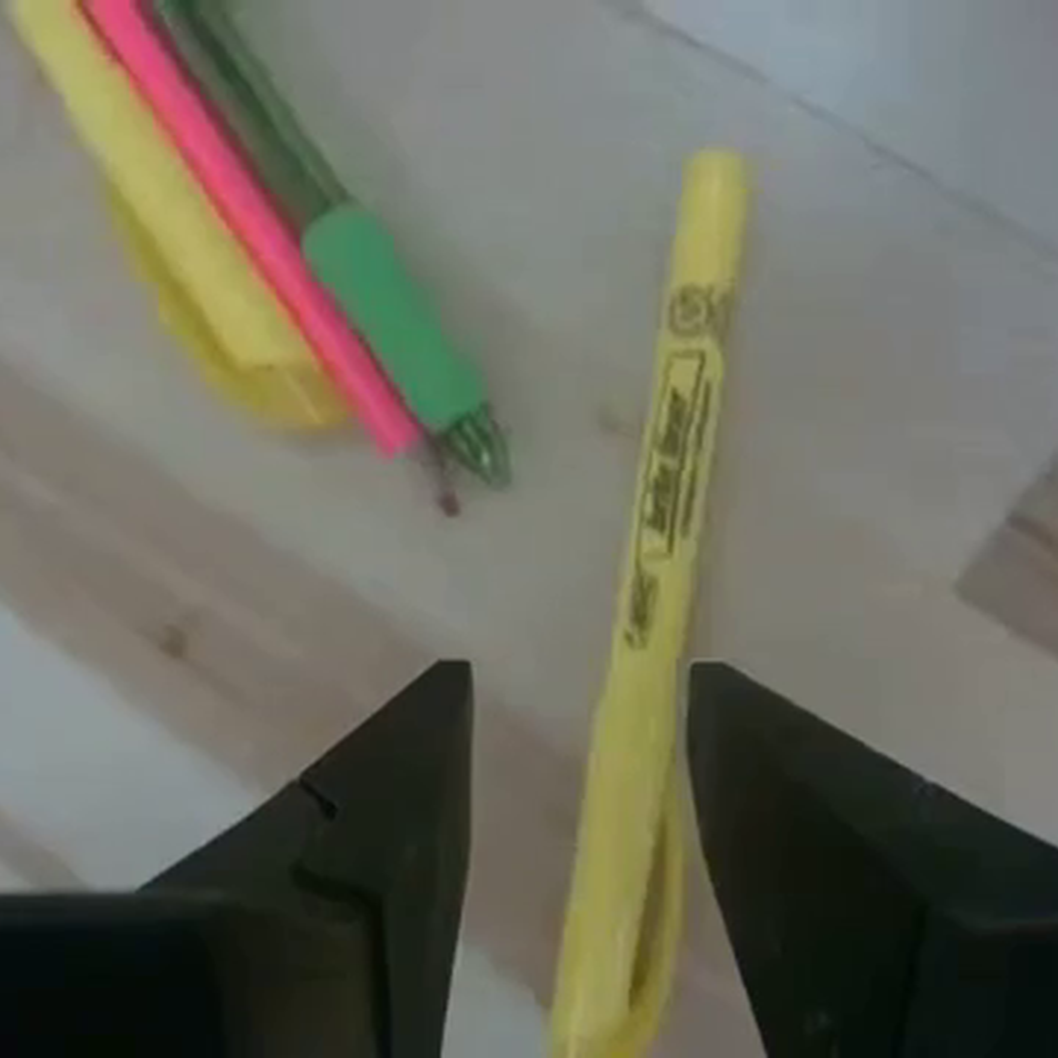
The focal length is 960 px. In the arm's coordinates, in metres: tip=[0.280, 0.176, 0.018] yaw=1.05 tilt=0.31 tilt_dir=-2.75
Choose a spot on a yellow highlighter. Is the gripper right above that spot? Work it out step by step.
Yellow highlighter: at (680, 442)
Spot straight below the gripper: (611, 629)
Gap right in the picture ≈ 0.008 m
Gap up in the picture ≈ 0.026 m
Picture right, in the arm's axes = (cos(yaw), sin(yaw)) = (cos(1.05), sin(1.05)) = (0.498, 0.867)
Picture up, in the arm's axes = (-sin(yaw), cos(yaw)) = (-0.867, 0.498)
Move = gap right × picture right + gap up × picture up = 0.008 × (0.498, 0.867) + 0.026 × (-0.867, 0.498) = (-0.019, 0.020) m
Target = tip + move = (0.280, 0.176) + (-0.019, 0.020) = (0.261, 0.196) m
Length of the move = √((-0.019)² + 0.020²) = 0.028 m
Lined up (within 0.02 m)? 0.028 ≥ 0.02, so no
